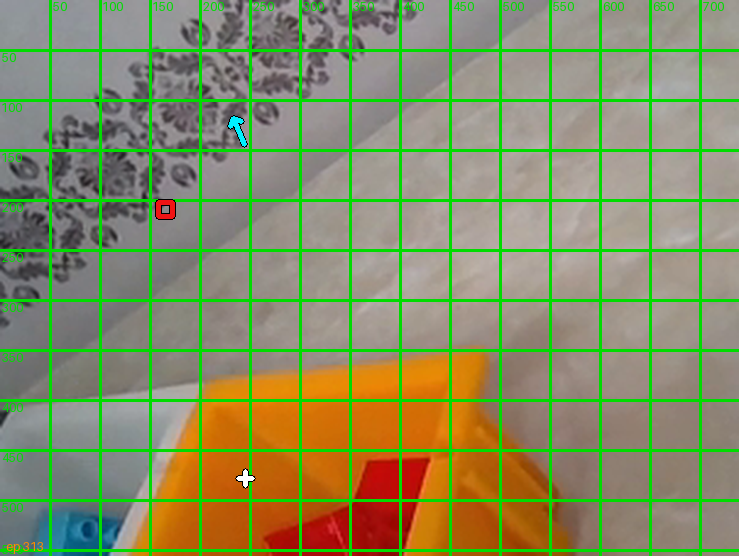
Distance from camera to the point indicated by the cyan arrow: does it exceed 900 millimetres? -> No
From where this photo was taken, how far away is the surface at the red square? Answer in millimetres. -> 581 millimetres
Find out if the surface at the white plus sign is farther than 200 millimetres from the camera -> Yes
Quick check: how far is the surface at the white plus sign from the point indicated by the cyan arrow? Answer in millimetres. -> 265 millimetres
